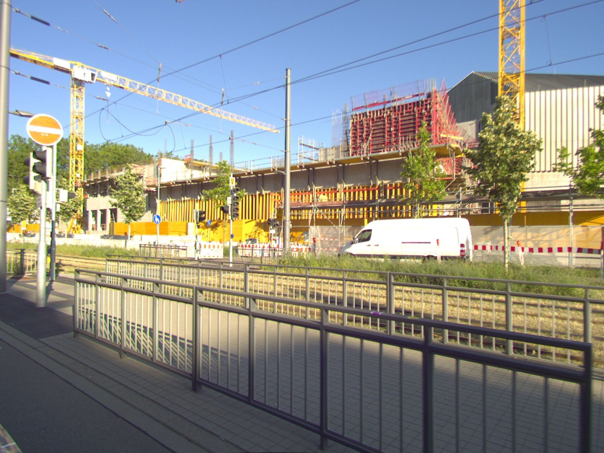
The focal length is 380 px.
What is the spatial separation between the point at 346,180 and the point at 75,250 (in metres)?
22.0

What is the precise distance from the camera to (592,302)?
30.2 ft

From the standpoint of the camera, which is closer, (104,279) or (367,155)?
(104,279)

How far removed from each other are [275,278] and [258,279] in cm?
62

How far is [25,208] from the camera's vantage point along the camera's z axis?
122 ft

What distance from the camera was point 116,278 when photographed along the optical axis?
11831mm

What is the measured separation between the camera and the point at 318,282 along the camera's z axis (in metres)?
12.1

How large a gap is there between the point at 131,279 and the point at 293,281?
5144 millimetres

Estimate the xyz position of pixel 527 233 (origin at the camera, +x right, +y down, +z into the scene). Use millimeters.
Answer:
(12937, 359, 22694)

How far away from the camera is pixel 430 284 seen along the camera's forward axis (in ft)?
38.7

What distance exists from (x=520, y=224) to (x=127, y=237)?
29.3 metres

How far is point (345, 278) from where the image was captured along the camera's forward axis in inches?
513

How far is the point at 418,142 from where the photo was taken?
23495 mm

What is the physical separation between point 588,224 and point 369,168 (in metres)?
14.7

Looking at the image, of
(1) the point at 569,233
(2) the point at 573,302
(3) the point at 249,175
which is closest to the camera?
(2) the point at 573,302

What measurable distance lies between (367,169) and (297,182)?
280 inches

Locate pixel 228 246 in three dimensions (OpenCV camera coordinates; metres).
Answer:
(-6.29, 1.67, 31.66)

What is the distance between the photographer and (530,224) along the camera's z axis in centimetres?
2265

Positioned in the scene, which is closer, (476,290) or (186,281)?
(476,290)

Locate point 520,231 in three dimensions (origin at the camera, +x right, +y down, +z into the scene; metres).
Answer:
(12.67, 0.28, 22.90)

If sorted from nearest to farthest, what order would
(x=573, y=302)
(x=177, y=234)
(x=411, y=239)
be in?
(x=573, y=302)
(x=411, y=239)
(x=177, y=234)

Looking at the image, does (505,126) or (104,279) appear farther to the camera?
(505,126)

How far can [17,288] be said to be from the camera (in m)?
8.46
